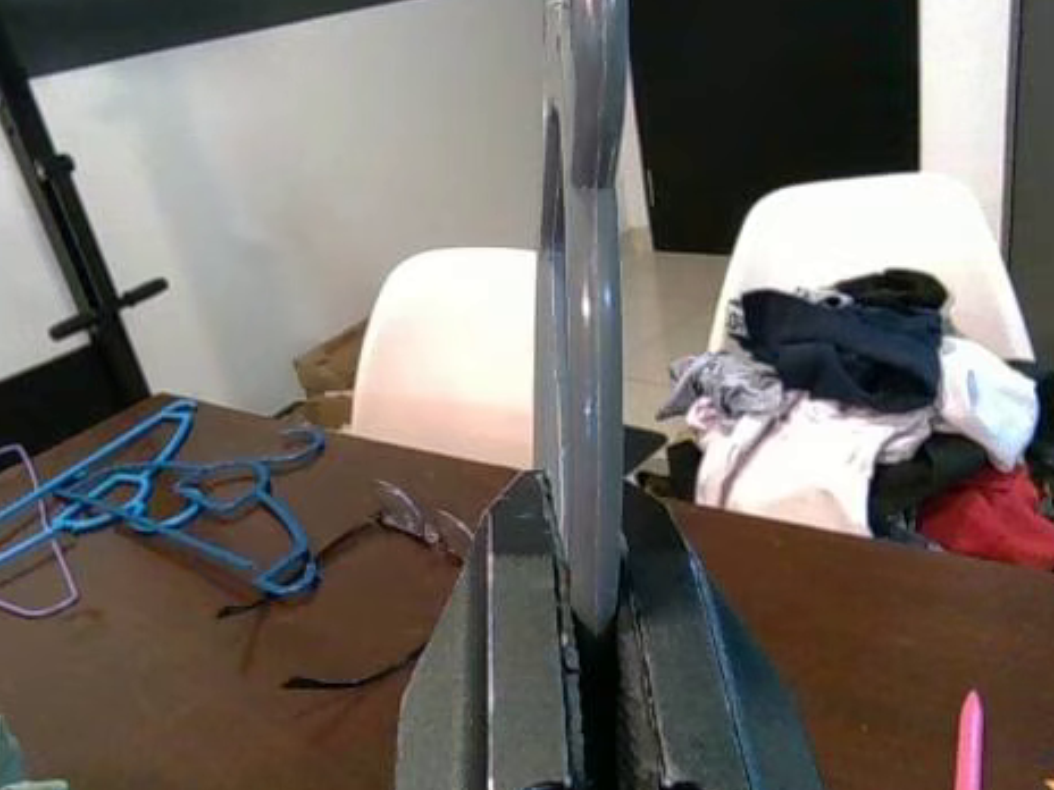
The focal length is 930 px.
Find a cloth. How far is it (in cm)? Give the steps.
Location: (984, 518)
Edges: (932, 501), (1053, 522)
Size in pixels = √((1053 − 932)² + (522 − 501)²) = 123 px
Real size ≈ 11.5 cm
Depth = focal length × real size / size in pixels = 930 × 11.5 / 123 = 87.0 cm
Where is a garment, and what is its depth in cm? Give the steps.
Location: (855, 355)
Edges: (749, 341), (938, 366)
Size in pixels = √((938 − 749)² + (366 − 341)²) = 191 px
Real size ≈ 18.6 cm
Depth = focal length × real size / size in pixels = 930 × 18.6 / 191 = 90.6 cm
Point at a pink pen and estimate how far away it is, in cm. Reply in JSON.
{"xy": [971, 723], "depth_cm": 39.7}
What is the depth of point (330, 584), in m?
0.61
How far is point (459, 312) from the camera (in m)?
0.94
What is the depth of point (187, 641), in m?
0.58
